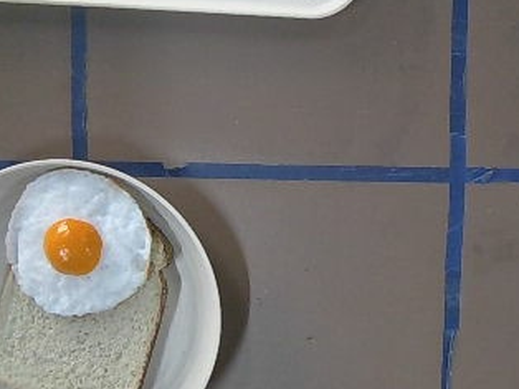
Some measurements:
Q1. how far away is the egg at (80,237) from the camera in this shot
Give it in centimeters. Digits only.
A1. 47.3

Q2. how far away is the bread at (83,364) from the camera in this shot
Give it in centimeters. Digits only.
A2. 49.7

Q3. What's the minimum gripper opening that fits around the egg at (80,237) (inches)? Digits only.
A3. 3.6

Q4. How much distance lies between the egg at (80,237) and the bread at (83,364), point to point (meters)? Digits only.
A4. 0.088

